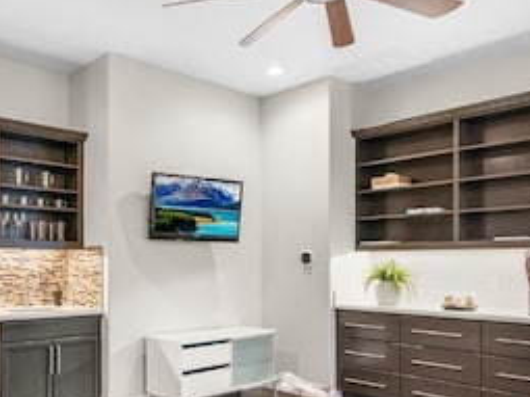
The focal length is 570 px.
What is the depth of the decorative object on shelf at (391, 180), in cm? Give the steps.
Edge pixels: (369, 183), (412, 178)
Physical size ≈ 39.5 cm
Size in the image = √((412 − 369)² + (183 − 178)²) = 43 px
Depth = focal length × physical size / size in the image = 570 × 39.5 / 43 = 523.6 cm
